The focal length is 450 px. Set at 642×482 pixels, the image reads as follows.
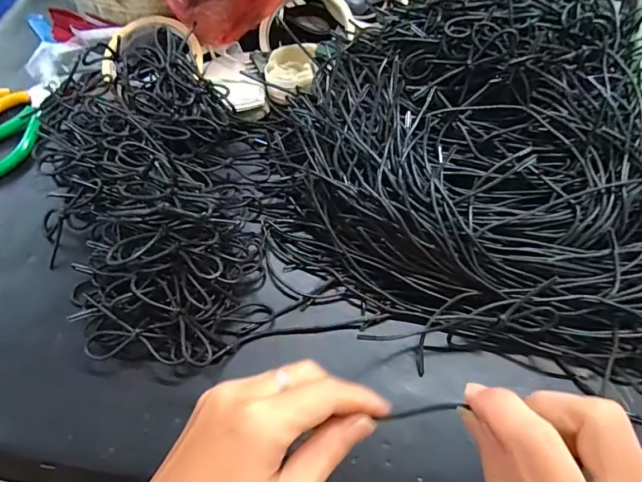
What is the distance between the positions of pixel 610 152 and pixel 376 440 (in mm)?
264

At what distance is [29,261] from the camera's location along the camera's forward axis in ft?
1.096

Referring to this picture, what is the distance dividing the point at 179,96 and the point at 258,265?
166mm

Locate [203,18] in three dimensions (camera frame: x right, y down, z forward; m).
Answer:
(-0.106, -0.200, 0.398)

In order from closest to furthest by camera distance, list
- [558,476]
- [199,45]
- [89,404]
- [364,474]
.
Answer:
1. [558,476]
2. [364,474]
3. [89,404]
4. [199,45]

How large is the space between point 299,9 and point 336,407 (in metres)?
0.411

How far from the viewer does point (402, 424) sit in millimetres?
279

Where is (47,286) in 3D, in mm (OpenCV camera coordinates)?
(-203, 34, 325)

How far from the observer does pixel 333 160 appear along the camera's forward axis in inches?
13.31

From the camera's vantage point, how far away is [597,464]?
164 millimetres

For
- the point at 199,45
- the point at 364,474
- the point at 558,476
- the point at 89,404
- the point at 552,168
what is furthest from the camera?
the point at 199,45

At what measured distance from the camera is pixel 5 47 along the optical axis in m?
0.454

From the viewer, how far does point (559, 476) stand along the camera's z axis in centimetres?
15.3

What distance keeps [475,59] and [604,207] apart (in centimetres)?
14.3

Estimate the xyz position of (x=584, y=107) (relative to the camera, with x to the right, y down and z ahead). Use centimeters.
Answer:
(20.6, -10.5, 35.5)

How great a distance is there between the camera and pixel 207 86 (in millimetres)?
375

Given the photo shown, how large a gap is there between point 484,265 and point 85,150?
0.316m

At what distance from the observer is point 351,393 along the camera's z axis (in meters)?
0.208

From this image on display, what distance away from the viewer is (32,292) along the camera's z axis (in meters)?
0.324

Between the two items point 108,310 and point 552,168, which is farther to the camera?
point 552,168

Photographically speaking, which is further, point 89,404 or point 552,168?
point 552,168

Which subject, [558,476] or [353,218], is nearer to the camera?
[558,476]

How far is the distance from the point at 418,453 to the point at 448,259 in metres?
0.124
